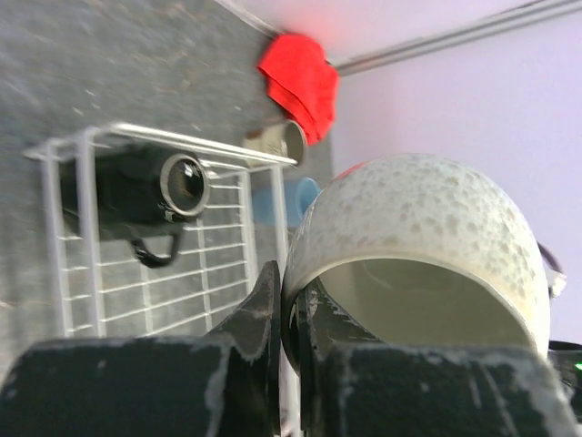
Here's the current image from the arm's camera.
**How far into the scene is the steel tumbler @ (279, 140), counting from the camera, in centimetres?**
roughly 55.2 centimeters

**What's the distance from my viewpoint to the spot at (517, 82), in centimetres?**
roughly 73.8 centimeters

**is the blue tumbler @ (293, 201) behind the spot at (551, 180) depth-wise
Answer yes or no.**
no

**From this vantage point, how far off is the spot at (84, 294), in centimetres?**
roughly 35.3 centimeters

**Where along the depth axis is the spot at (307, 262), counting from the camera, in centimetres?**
roughly 11.0 centimeters

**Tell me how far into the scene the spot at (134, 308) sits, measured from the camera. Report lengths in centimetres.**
roughly 40.1 centimeters

